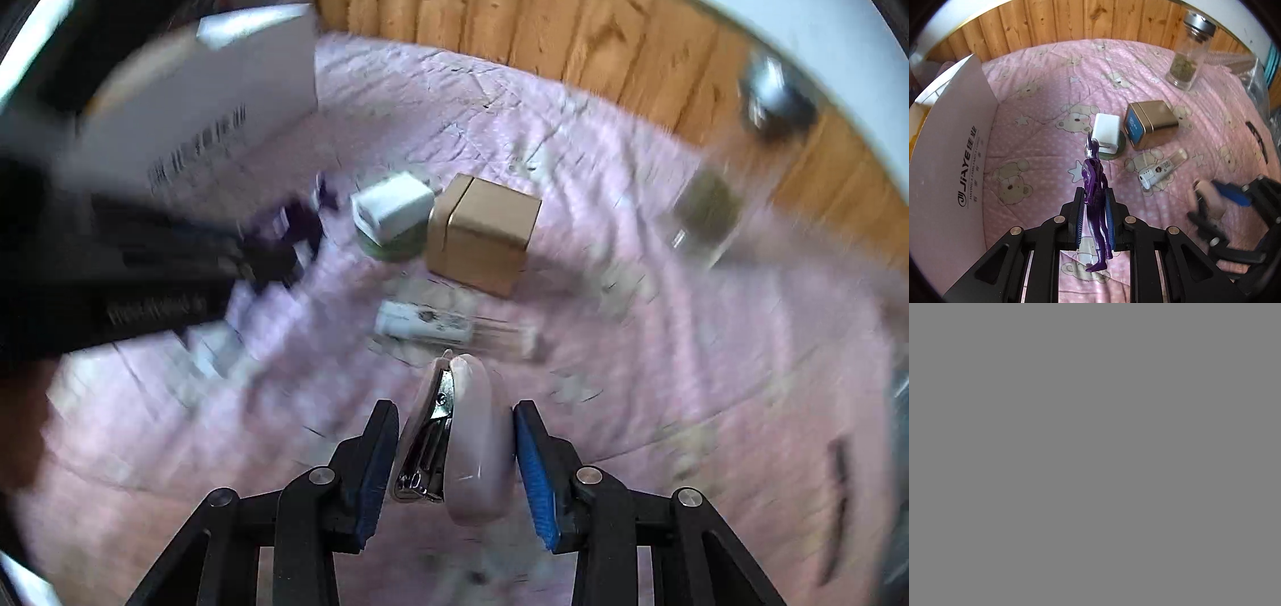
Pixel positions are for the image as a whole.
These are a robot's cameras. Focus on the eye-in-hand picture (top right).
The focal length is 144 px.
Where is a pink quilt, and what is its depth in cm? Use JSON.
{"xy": [1039, 130], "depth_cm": 19.3}
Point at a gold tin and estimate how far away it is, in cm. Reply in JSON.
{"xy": [1153, 121], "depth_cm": 14.6}
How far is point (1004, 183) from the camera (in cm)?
15.6
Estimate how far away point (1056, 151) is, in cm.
17.8
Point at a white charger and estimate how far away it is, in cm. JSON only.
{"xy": [1106, 130], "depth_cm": 15.8}
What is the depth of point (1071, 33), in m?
0.341
